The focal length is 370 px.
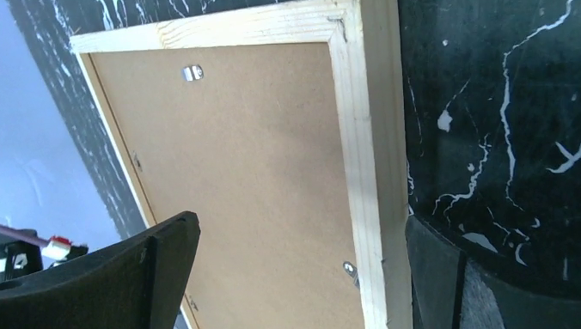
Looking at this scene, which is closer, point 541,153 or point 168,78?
point 541,153

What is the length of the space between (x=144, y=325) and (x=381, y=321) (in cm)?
10.3

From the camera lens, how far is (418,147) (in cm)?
13.7

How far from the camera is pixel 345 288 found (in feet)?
0.648

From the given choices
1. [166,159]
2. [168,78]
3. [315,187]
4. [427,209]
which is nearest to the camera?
[427,209]

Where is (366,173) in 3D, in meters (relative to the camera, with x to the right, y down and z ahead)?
(0.028, 0.003, 0.136)

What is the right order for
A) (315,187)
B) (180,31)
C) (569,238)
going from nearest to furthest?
(569,238) < (315,187) < (180,31)

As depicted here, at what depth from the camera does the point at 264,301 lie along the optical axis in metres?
0.294

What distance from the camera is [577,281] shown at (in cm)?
11.0

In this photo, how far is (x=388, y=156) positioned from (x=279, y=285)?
6.32 inches

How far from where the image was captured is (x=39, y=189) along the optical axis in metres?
0.684

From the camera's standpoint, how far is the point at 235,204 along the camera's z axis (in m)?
0.264

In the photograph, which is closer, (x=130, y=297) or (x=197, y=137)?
(x=130, y=297)

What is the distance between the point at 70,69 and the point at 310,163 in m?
0.422

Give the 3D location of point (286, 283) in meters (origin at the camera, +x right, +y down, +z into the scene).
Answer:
(-0.002, 0.081, 0.252)

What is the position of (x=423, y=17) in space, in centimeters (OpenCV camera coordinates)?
(4.2, -4.7, 11.7)

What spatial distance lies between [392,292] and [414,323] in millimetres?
33

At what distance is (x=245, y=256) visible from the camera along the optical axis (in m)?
0.287

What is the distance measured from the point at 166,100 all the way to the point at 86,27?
0.162m

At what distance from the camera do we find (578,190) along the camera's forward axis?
10.0cm

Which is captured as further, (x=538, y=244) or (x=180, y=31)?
(x=180, y=31)

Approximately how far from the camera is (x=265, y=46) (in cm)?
16.9

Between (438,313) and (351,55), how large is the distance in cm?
8.5
